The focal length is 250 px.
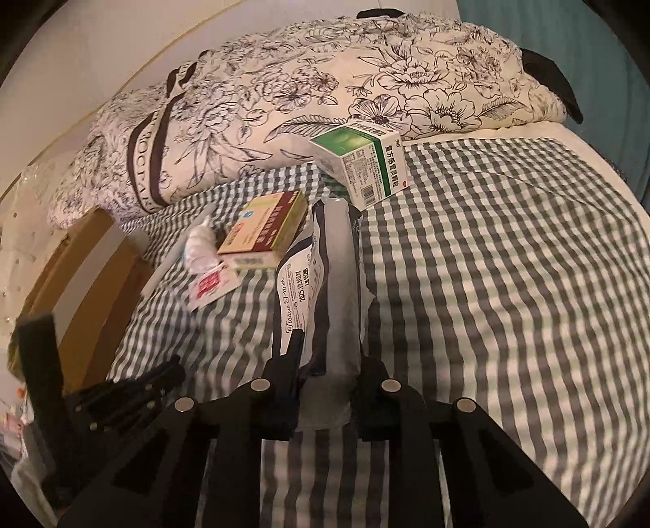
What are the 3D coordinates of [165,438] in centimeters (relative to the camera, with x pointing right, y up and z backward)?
(-4.5, -4.6, -4.8)

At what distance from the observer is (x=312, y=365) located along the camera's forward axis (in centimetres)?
8.5

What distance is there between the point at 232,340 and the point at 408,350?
14.9cm

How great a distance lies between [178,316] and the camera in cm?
25.4

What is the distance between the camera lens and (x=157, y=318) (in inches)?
10.40

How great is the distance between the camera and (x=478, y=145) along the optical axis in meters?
0.276

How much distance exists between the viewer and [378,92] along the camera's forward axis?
12.67 inches

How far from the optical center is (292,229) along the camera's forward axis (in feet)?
0.868

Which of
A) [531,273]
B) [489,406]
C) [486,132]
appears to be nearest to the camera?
[489,406]

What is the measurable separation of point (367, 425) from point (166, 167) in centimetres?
55.2

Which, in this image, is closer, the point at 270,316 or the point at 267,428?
the point at 267,428

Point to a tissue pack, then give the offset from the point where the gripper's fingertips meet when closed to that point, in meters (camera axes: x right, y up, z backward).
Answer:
(325, 276), offset (-0.001, 0.035, 0.020)

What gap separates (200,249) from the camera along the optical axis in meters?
0.267

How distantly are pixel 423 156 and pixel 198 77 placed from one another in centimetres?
68.4

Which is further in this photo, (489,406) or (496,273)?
(496,273)

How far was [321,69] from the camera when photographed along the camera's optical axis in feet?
1.077

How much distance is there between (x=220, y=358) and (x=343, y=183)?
211mm

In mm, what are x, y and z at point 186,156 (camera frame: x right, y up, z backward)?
(-266, 223, -391)
